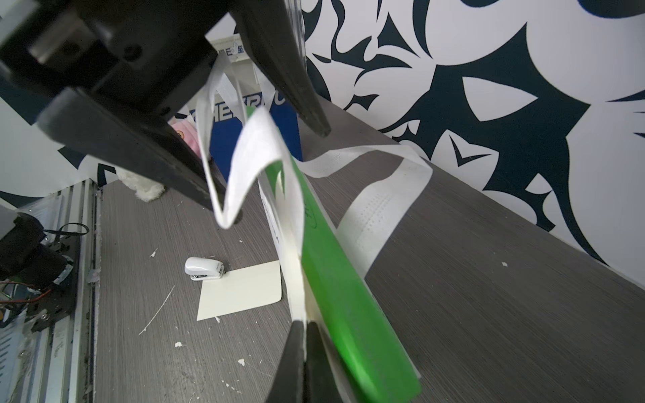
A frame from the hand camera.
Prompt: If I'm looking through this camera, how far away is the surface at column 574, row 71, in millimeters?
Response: 300 millimeters.

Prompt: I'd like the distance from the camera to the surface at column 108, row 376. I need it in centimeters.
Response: 32.2 centimeters.

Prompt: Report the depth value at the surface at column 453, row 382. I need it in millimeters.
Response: 272 millimeters.

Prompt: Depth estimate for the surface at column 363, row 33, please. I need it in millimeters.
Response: 542 millimeters.

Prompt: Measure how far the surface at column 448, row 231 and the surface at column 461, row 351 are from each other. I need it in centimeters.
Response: 17.9 centimeters.

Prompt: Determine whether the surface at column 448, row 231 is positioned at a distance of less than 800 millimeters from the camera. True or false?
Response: True.

